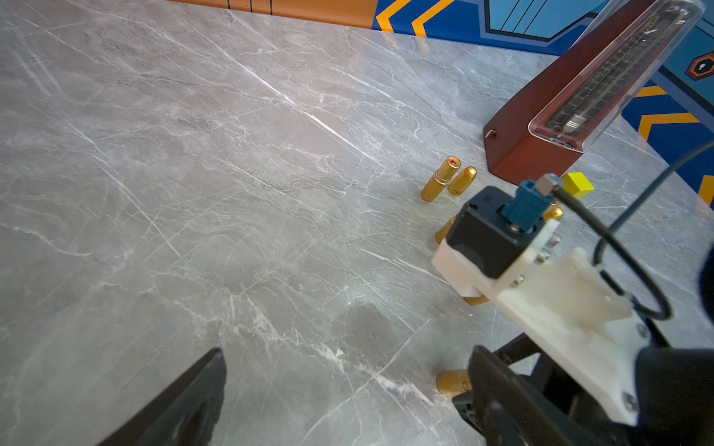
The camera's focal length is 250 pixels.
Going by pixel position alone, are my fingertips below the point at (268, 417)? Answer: no
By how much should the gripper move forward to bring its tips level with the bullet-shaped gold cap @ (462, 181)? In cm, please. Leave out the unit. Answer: 22.8
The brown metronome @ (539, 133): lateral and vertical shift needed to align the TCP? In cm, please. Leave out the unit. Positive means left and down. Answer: [-23.9, -3.5]
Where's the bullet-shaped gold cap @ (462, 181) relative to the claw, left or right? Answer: right
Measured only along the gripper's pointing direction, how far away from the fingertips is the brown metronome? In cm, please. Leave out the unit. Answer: 26.2
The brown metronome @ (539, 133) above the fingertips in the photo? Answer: yes
